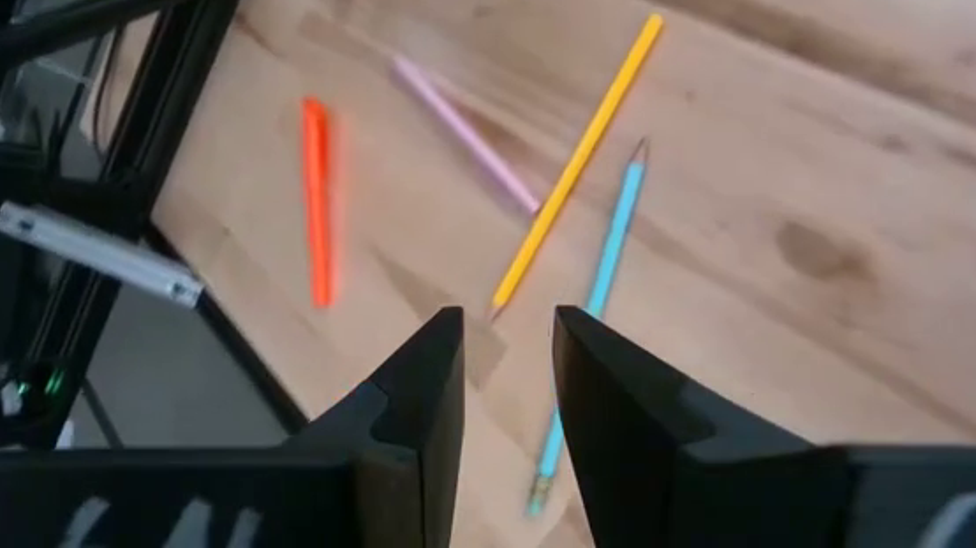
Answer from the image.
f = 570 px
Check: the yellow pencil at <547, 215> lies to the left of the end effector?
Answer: No.
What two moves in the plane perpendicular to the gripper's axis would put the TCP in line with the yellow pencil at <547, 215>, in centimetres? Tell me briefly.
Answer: Move the gripper 3.3 cm right and 3.9 cm down.
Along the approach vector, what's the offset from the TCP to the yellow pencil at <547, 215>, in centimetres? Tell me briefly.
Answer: Looks like 18.0 cm.
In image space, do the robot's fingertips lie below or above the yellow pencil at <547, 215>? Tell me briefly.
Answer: In the photo, the robot's fingertips are below the yellow pencil at <547, 215>.
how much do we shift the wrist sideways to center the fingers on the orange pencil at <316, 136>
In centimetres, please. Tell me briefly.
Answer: Around 10.8 cm left.
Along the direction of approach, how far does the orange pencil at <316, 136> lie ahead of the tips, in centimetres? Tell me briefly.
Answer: Approx. 28.3 cm.
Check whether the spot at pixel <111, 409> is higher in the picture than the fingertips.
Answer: No.
